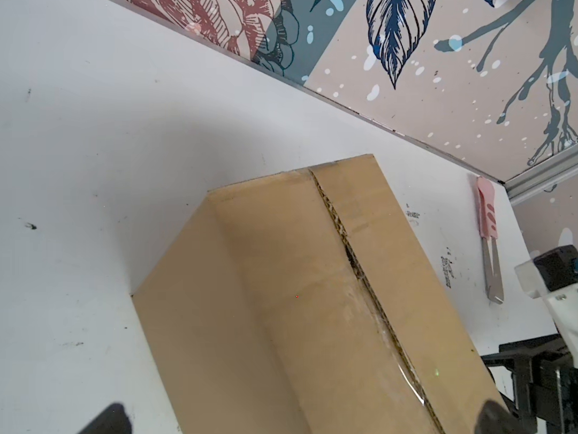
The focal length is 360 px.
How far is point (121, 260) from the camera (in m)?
0.289
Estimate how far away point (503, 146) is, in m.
0.730
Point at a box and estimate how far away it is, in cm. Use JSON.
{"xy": [329, 385], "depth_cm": 15.9}
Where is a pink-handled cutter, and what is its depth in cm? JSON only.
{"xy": [486, 191], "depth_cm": 67.8}
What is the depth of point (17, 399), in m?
0.222
